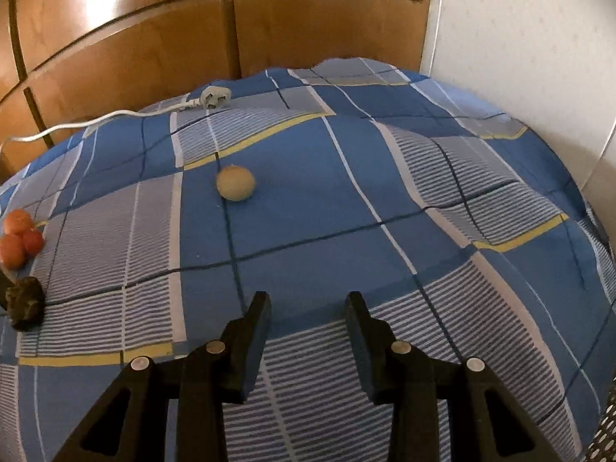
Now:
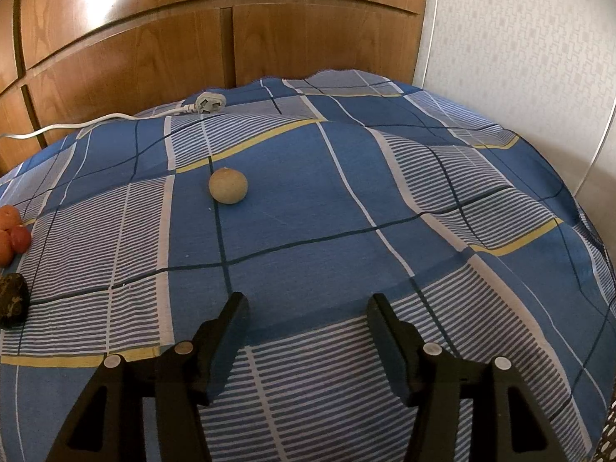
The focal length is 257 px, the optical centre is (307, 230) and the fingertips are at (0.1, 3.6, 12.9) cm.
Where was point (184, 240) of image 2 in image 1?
[194, 239]
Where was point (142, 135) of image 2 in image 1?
[149, 132]
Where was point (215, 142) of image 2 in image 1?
[221, 138]
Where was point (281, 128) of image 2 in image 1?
[287, 123]
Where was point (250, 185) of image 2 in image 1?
[258, 182]
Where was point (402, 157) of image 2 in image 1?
[407, 151]
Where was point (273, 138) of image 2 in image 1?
[279, 133]
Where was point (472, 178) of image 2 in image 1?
[478, 171]
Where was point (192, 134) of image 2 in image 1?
[198, 130]
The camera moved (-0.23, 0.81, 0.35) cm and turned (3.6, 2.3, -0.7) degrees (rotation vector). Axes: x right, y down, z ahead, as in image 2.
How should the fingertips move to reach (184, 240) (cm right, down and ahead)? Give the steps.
Match in image 1: (194, 239)
Lens distortion: small
Corrected for the turn = (194, 239) rotated by (-3.6, -2.3, 0.7) degrees = (181, 254)
Parallax in y = 254 − 240 = 14 px
Pixels from centre = 254 − 230 = 24 px
Depth = (focal length × move down − pixels from centre × move ahead) ÷ parallax = (257 × 0.81 − 24 × 0.35) ÷ 14 = (208.17 − 8.4) ÷ 14 = 199.77 ÷ 14 = 14.3 cm
Right of the camera ≈ -7.5 cm
Down from the camera ≈ 0.6 cm
From the fingertips = (right, down, depth) − fingertips = (-7.5, 0.6, 14.3) − (0.1, 3.6, 12.9) = (-7.6, -3.0, 1.4) cm
Between the fingers? no
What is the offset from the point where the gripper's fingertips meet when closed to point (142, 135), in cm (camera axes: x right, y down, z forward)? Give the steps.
Match in image 1: (149, 132)
Lens distortion: too large to triangulate
Depth ≈ 21.6 cm
Right of the camera ≈ -17.3 cm
Down from the camera ≈ -9.9 cm
From the fingertips = (right, down, depth) − fingertips = (-17.3, -9.9, 21.6) − (0.1, 3.6, 12.9) = (-17.4, -13.5, 8.7) cm
Between the fingers? no
